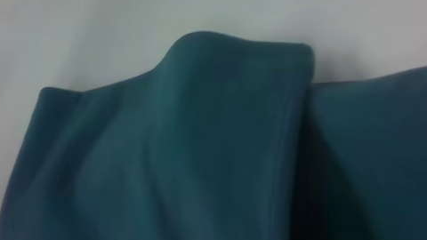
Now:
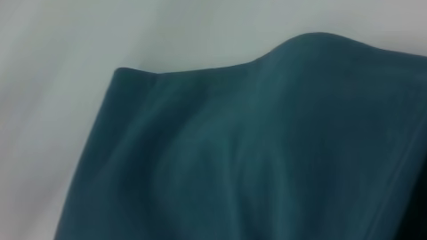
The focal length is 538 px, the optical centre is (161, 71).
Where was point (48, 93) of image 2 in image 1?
out of view
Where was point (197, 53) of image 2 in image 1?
[115, 67]
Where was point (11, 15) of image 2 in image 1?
out of view
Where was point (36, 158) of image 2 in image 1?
out of view
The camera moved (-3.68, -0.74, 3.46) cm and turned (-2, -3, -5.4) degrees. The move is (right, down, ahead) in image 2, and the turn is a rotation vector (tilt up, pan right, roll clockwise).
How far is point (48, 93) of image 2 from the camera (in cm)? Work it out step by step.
In image 1: out of view, so can't triangulate
Depth by eye: about 46.5 cm
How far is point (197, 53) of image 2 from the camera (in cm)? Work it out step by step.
In image 1: (115, 67)
Lens distortion: small
With the camera's turn undone = (115, 67) rotated by (2, 3, 5.4) degrees = (145, 45)
Parallax in x = 145 - 197 = -52 px
Pixels from centre = 145 - 161 = -16 px
Depth = (focal length * move right - pixels from centre * move ahead) / parallax = (538 * (-3.68) - (-16) * 3.46) / (-52) = (-1979.84 - (-55.36)) / (-52) = -1924.48 / (-52) = 37.0 cm
